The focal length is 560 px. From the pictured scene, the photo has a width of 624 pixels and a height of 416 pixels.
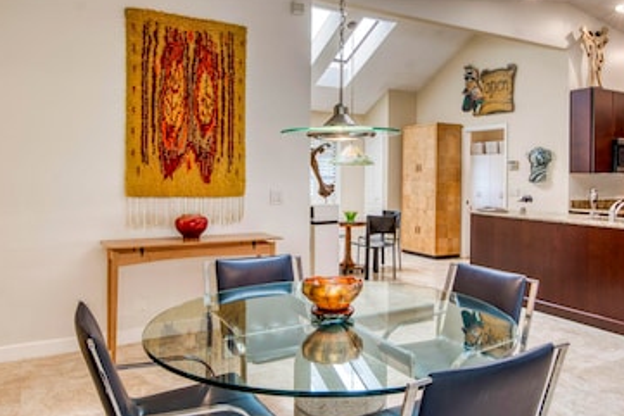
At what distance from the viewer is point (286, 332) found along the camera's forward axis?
2268 millimetres

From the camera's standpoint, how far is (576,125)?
19.8 feet

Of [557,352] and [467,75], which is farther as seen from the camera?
[467,75]

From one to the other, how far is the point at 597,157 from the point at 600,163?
0.08m

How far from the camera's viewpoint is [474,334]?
229cm

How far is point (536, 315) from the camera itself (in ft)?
16.7

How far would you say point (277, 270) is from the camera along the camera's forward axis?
3140mm

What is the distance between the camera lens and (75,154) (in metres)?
3.88

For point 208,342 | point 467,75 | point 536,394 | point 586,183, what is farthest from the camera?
point 467,75

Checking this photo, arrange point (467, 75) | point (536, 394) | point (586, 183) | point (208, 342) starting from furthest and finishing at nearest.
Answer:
point (467, 75), point (586, 183), point (208, 342), point (536, 394)

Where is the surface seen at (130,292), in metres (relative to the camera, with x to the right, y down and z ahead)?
(-1.32, 0.60, 4.17)

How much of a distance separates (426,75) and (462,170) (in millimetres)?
1568

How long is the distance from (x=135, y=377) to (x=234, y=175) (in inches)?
62.9

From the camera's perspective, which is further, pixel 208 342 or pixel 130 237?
pixel 130 237

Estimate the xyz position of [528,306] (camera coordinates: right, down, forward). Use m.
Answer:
(0.95, 0.43, 2.51)

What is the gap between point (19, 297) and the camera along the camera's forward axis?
12.6 ft

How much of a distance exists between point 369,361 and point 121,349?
2.67m

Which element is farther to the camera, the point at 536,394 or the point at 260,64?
the point at 260,64

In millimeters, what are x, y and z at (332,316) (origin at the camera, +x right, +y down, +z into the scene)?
(85, 433, 2317)

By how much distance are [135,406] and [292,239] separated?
266cm

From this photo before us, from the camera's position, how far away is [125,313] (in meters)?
4.20

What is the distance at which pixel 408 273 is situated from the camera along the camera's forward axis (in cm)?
698

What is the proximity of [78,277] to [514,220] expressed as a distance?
386cm
